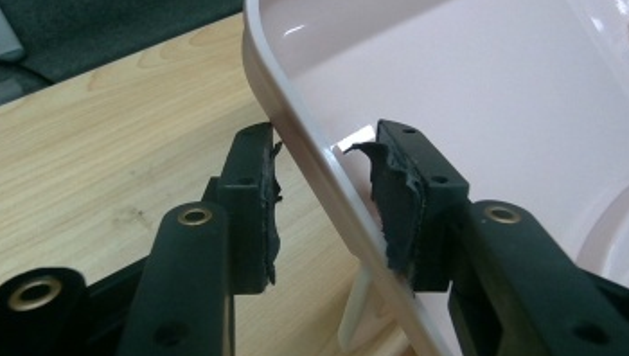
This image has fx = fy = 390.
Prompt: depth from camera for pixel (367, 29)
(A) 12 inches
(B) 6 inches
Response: (B) 6 inches

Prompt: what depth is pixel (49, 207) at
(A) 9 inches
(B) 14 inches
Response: (A) 9 inches

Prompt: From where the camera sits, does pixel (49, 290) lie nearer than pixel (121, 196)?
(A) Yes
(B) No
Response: (A) Yes

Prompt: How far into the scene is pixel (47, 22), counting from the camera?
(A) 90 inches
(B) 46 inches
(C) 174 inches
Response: (B) 46 inches

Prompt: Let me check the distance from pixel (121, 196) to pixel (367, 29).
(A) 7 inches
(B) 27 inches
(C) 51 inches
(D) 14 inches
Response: (A) 7 inches

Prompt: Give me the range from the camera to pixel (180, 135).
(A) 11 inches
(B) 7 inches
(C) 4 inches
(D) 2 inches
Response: (A) 11 inches

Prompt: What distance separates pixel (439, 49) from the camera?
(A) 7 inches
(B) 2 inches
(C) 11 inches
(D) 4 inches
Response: (A) 7 inches

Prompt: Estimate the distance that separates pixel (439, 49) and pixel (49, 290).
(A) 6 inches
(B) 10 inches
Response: (A) 6 inches

